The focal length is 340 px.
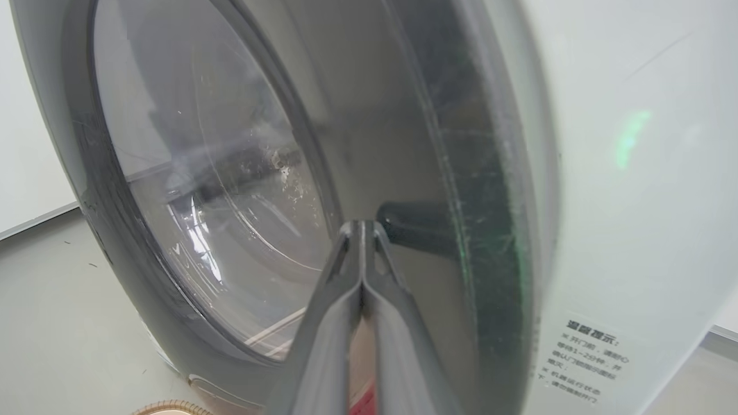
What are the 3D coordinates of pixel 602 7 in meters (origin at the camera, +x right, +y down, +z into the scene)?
(0.071, -0.061, 0.108)

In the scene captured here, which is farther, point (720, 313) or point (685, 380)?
point (685, 380)

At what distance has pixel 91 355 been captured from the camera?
56.7 centimetres

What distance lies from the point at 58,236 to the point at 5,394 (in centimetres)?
50.1

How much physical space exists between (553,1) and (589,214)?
75 millimetres

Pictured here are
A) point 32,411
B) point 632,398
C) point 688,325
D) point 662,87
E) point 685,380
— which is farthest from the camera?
point 685,380

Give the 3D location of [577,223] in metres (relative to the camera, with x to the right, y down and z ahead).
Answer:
(0.081, 0.006, 0.136)

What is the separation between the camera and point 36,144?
0.745 metres

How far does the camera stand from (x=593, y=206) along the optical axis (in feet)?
0.430

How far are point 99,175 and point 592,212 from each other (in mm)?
379

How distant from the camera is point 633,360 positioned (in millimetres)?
142

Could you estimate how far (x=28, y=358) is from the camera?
1.788 ft

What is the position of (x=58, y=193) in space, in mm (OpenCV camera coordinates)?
(-805, -39, 819)

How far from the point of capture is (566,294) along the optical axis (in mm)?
147

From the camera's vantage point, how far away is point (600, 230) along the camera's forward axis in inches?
5.20

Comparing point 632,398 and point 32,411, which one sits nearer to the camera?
point 632,398

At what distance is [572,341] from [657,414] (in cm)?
64.2

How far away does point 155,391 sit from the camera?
1.721ft

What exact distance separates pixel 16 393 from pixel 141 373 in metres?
0.197

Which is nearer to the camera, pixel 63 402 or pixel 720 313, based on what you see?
pixel 720 313

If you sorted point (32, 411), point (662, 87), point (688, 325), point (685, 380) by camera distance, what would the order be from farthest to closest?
1. point (685, 380)
2. point (32, 411)
3. point (688, 325)
4. point (662, 87)

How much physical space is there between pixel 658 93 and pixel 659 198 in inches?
1.36

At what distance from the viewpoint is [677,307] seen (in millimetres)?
126
